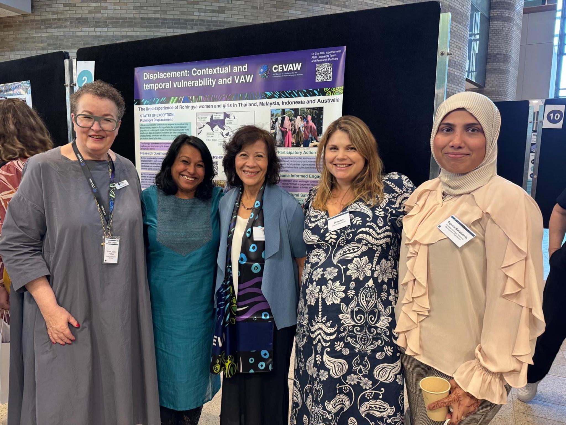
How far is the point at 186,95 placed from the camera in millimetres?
2562

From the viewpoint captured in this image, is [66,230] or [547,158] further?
[547,158]

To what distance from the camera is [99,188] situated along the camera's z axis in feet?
5.32

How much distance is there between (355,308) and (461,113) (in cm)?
81

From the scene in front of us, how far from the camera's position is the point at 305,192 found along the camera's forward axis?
86.8 inches

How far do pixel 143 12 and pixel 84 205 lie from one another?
8335 millimetres

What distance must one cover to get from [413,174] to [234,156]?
3.07 ft

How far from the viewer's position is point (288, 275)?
1.71 metres

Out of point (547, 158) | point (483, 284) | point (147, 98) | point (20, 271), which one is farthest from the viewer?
point (547, 158)

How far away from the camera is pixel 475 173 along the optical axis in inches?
48.6

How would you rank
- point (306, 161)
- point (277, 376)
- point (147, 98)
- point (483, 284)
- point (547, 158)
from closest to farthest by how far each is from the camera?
point (483, 284) < point (277, 376) < point (306, 161) < point (147, 98) < point (547, 158)

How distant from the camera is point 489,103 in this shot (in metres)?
1.21

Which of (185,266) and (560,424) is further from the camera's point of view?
(560,424)

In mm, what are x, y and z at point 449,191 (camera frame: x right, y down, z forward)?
(589, -75, 1298)

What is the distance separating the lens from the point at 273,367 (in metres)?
1.76

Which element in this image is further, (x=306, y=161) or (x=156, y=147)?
(x=156, y=147)

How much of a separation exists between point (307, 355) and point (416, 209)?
2.55 ft

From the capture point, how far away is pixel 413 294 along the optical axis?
1280 millimetres

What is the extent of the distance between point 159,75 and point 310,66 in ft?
3.88

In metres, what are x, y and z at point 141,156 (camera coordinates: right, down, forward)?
(-1.09, -0.43, 2.81)

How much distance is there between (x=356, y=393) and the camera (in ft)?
4.87

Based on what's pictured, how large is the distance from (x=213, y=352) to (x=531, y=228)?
1392mm

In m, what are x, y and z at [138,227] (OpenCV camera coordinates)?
(-0.65, 0.07, 1.66)
